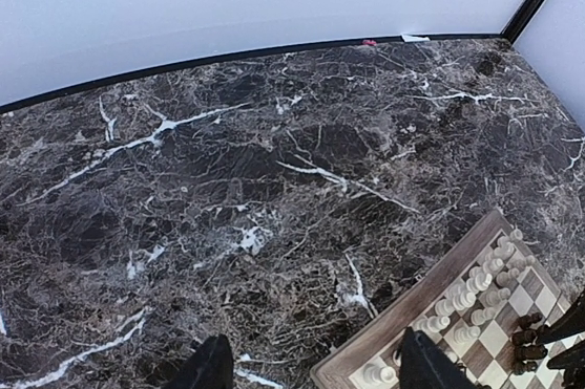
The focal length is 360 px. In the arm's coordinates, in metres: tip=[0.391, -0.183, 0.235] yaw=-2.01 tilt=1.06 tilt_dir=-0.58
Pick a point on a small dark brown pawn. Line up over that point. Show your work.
Small dark brown pawn: at (521, 338)
Going straight down, the gripper lands at: (250, 373)
Error right in the image: about 0.266 m
Error up in the image: about 0.015 m
Image right, in the arm's axes = (cos(yaw), sin(yaw)) = (cos(-2.01), sin(-2.01)) = (-0.425, -0.905)
Image up, in the arm's axes = (-sin(yaw), cos(yaw)) = (0.905, -0.425)
Move = error right * image right + error up * image up = 0.266 * (-0.425, -0.905) + 0.015 * (0.905, -0.425) = (-0.099, -0.247) m
Goal = tip + move = (0.391, -0.183) + (-0.099, -0.247) = (0.292, -0.430) m
Distance to move = sqrt((-0.099)^2 + (-0.247)^2) = 0.266 m
Already lined up (within 0.02 m)? 0.266 >= 0.02, so no
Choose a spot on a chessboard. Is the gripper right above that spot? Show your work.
Chessboard: at (488, 359)
Going straight down, the gripper lands at: (250, 373)
Error right in the image: about 0.227 m
Error up in the image: about -0.001 m
Image right, in the arm's axes = (cos(yaw), sin(yaw)) = (cos(-2.01), sin(-2.01)) = (-0.425, -0.905)
Image up, in the arm's axes = (-sin(yaw), cos(yaw)) = (0.905, -0.425)
Move = error right * image right + error up * image up = 0.227 * (-0.425, -0.905) + (-0.001) * (0.905, -0.425) = (-0.097, -0.205) m
Goal = tip + move = (0.391, -0.183) + (-0.097, -0.205) = (0.294, -0.388) m
Distance to move = sqrt((-0.097)^2 + (-0.205)^2) = 0.227 m
Lined up (within 0.02 m)? 0.227 >= 0.02, so no
